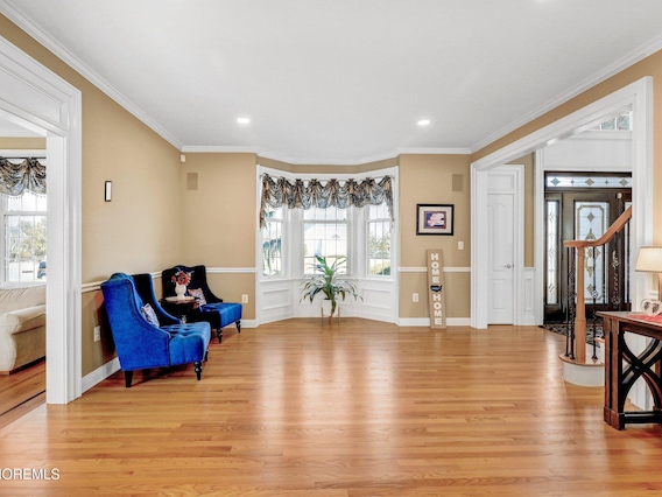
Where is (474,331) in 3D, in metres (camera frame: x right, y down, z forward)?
(2.05, 1.19, 5.31)

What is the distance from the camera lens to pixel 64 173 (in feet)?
8.88

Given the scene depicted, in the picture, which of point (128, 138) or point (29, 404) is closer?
point (29, 404)

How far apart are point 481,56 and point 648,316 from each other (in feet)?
7.16

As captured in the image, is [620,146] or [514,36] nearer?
[514,36]

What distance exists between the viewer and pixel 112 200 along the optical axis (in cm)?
336

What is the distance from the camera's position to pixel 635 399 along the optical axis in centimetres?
293

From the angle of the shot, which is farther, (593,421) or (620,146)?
(620,146)

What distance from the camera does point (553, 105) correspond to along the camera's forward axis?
12.4 ft

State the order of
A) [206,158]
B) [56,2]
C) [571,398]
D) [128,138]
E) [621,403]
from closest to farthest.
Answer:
[56,2] → [621,403] → [571,398] → [128,138] → [206,158]

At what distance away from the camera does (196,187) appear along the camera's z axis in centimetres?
530

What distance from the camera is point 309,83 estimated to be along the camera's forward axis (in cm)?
330

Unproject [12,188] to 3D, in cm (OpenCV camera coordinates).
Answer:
(-389, -73, 429)

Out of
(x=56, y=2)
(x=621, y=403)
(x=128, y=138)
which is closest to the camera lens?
(x=56, y=2)

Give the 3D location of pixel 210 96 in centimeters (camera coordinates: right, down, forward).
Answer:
(-118, -148, 351)

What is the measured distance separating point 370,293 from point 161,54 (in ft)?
14.7

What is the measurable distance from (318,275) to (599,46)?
4.45 metres

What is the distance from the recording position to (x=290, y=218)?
612 centimetres

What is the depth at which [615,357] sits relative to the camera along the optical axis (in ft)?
8.39

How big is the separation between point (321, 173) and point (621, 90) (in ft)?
13.3

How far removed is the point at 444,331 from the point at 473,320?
1.95ft

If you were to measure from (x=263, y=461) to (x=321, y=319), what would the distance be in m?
4.01

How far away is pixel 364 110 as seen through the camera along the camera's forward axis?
3.98 meters
